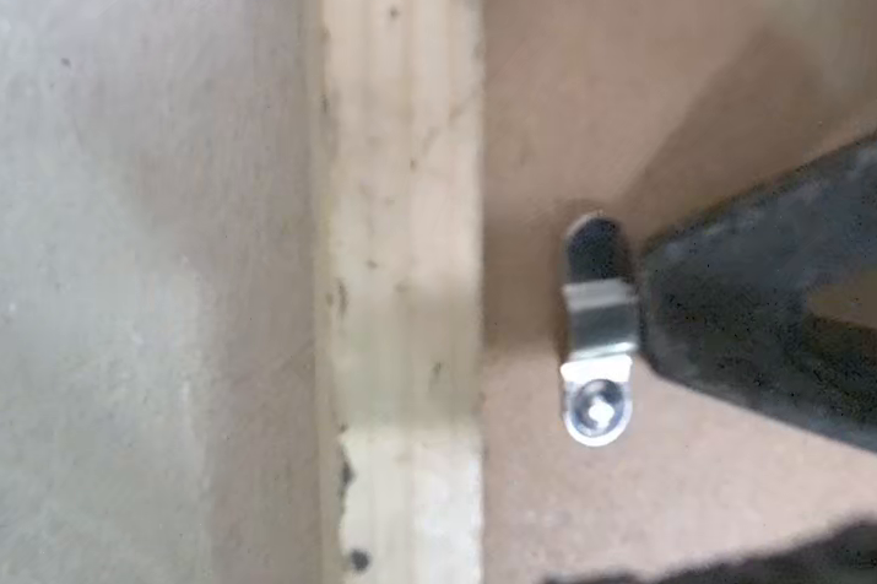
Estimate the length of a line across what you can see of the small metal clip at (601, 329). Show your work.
Physical span ≈ 2.6 cm
Edge pixels: (601, 215), (601, 445)
Apparent span = 445 - 215 = 230 px
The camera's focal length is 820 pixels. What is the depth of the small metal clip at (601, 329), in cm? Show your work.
Distance = focal length × physical span / apparent span = 820 × 2.6 / 230 = 9.3 cm
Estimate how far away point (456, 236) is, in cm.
7.5
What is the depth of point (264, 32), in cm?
8.8
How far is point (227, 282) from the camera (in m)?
0.09
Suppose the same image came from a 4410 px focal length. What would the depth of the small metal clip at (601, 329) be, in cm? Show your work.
Distance = focal length × physical span / apparent span = 4410 × 2.6 / 230 = 49.9 cm
